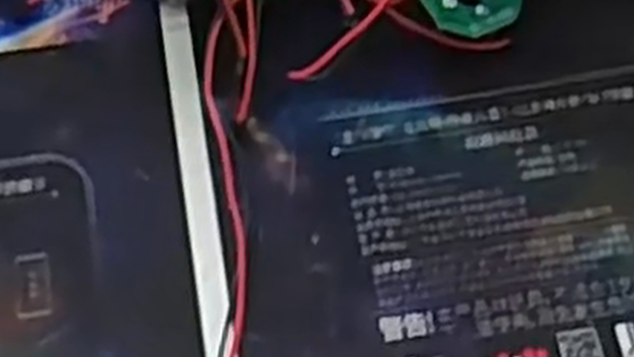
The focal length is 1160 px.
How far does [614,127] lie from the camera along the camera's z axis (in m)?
0.243

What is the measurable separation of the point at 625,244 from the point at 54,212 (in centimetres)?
11.5

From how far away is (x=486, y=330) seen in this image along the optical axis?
0.225m

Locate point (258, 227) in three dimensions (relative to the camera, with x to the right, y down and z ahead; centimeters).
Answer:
(-1.2, 1.0, 23.4)

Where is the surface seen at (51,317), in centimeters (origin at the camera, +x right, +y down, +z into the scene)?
(-5.1, 2.7, 22.7)

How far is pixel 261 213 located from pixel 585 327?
0.223ft

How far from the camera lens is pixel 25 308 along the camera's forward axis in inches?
8.93

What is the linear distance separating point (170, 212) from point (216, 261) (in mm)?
14

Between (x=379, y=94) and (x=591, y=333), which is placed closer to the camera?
(x=591, y=333)

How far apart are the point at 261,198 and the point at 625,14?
0.093m

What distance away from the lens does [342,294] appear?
0.228 metres

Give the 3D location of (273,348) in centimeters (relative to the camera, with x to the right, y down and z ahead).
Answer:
(-0.8, 3.3, 22.4)

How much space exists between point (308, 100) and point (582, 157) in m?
0.059

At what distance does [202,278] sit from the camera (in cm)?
22.9

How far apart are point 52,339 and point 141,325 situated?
0.017 metres

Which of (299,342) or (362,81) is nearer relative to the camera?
(299,342)

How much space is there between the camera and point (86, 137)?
0.243 meters

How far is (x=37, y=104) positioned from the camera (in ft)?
0.811

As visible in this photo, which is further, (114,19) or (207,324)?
(114,19)

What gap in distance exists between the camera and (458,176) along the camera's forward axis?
23.9cm

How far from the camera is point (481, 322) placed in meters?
0.226
